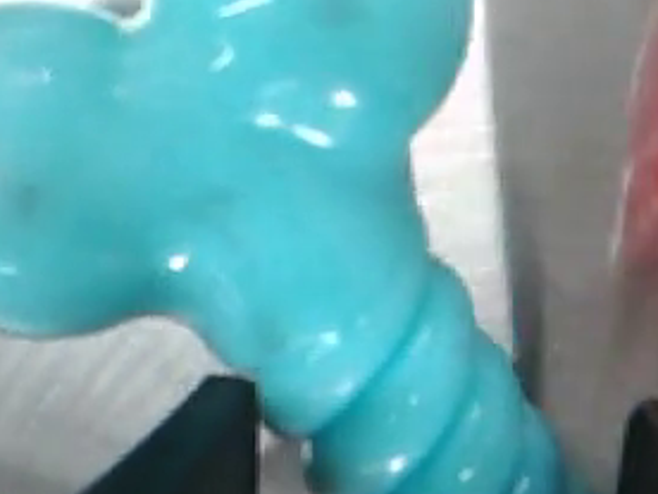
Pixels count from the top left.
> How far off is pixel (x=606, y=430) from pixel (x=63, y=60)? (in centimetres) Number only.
8.1
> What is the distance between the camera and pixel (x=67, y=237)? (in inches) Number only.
4.4
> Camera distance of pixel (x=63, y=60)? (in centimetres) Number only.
11.4
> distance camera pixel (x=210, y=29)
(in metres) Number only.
0.114
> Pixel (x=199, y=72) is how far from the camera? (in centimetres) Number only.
11.5
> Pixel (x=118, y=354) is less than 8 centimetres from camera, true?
No.
